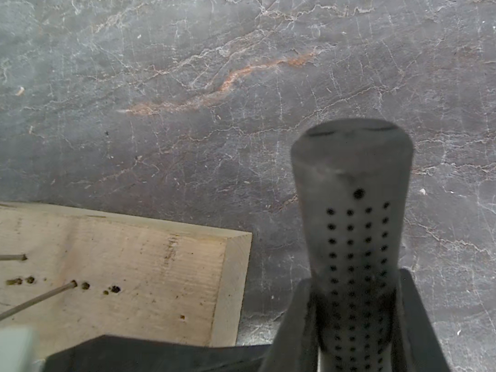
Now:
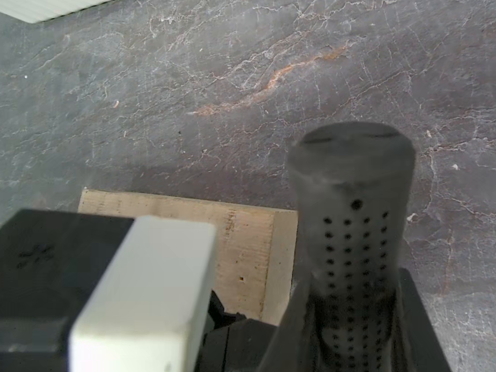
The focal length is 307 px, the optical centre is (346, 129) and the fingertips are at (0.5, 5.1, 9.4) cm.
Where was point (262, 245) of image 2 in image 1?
[210, 278]
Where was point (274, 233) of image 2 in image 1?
[225, 263]
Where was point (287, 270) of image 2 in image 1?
[237, 302]
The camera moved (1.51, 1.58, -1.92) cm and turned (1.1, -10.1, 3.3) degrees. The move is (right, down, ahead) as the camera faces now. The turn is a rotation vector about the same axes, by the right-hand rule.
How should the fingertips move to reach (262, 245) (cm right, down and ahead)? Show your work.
Match in image 1: (210, 278)
Lens distortion: small
Corrected for the turn = (210, 278) rotated by (-1.1, 10.1, -3.3) degrees = (278, 282)
Disparity in y = 282 - 245 = 37 px
Pixels from centre = 282 - 129 = 153 px
Depth = (focal length * move down - pixels from centre * move ahead) / disparity = (307 * 1.58 - 153 * (-1.92)) / 37 = (485.06 - (-293.76)) / 37 = 778.82 / 37 = 21.0 cm
Right of the camera: about -5.8 cm
Down from the camera: about 7.5 cm
From the fingertips = (right, down, depth) - fingertips = (-5.8, 7.5, 21.0) - (0.5, 5.1, 9.4) = (-6.3, 2.4, 11.6) cm
Would closing now pinch that exact spot? no
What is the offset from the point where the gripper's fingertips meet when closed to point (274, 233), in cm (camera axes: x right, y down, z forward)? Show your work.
Match in image 1: (225, 263)
Lens distortion: small
Corrected for the turn = (225, 263) rotated by (-1.1, 10.1, -3.3) degrees = (291, 268)
Disparity in y = 268 - 233 = 35 px
Pixels from centre = 268 - 129 = 139 px
Depth = (focal length * move down - pixels from centre * move ahead) / disparity = (307 * 1.58 - 139 * (-1.92)) / 35 = (485.06 - (-266.88)) / 35 = 751.94 / 35 = 21.5 cm
Right of the camera: about -5.1 cm
Down from the camera: about 6.8 cm
From the fingertips = (right, down, depth) - fingertips = (-5.1, 6.8, 21.5) - (0.5, 5.1, 9.4) = (-5.6, 1.7, 12.1) cm
Would closing now pinch that exact spot? no
